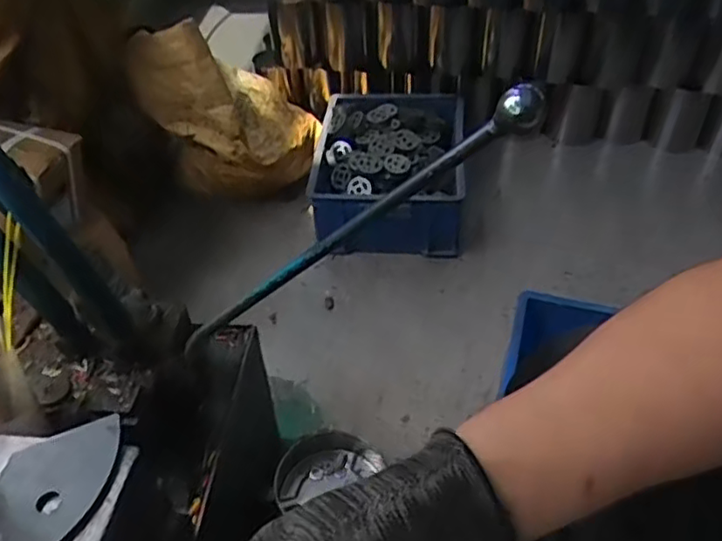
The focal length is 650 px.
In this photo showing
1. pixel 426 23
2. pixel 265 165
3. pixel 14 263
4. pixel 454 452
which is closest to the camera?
pixel 454 452

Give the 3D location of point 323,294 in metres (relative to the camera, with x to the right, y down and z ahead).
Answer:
(-0.072, 0.046, 1.245)

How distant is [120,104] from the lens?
4.088 feet

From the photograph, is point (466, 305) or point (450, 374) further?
point (466, 305)

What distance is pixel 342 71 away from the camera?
161.7 cm

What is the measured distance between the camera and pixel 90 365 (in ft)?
2.14

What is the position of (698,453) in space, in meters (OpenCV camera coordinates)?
(0.179, 0.097, 0.340)

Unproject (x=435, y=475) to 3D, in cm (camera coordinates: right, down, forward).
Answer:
(3.5, 9.7, 30.3)

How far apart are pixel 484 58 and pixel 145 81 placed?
767 mm

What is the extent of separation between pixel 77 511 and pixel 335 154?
1026mm

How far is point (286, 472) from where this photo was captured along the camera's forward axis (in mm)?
773

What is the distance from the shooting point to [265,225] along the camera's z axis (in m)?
1.45

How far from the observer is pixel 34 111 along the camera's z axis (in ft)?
3.67

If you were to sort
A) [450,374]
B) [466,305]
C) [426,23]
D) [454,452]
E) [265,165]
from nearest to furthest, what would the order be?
[454,452]
[450,374]
[466,305]
[265,165]
[426,23]

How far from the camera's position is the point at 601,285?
129.4 cm

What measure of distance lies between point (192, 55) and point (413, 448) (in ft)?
2.55

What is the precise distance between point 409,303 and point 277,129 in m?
0.47

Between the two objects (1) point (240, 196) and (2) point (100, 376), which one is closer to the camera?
(2) point (100, 376)

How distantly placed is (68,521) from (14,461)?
0.240 ft

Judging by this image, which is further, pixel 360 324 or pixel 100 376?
pixel 360 324

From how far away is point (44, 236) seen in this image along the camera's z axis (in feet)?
1.75

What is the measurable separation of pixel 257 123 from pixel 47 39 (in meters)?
0.47

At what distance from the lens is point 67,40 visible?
1.06 m
